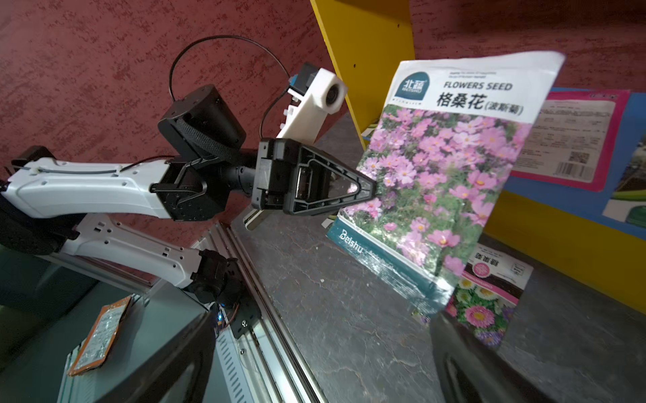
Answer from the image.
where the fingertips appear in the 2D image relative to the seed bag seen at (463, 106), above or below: Below.
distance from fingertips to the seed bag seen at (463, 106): 16 centimeters.
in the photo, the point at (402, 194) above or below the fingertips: Above.
